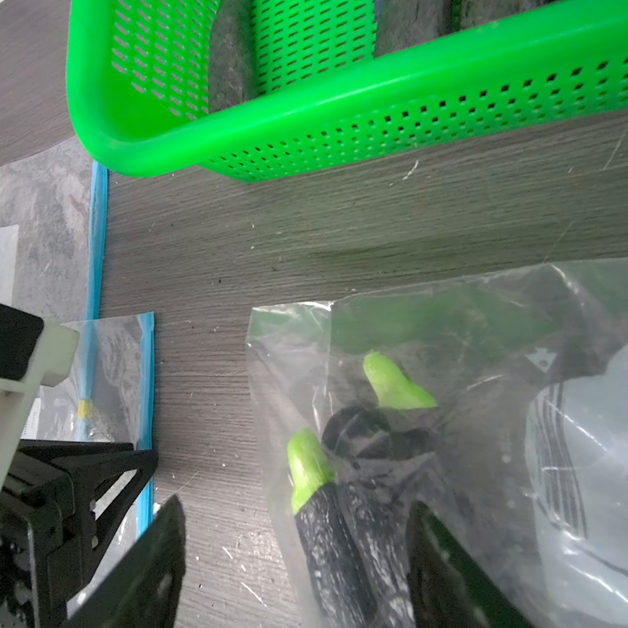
The fingertips will meet the green basket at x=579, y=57 after a gripper-frame move of 7.5 cm right, 10.4 cm up and 5.3 cm forward.
